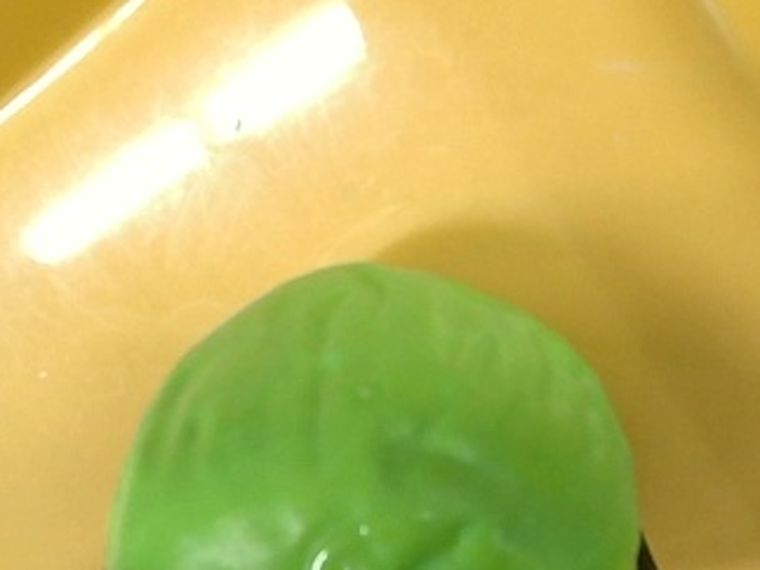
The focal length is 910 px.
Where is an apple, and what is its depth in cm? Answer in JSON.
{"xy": [377, 531], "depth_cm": 9.1}
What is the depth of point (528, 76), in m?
0.153
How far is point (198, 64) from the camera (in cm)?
16.6
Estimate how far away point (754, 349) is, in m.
0.155
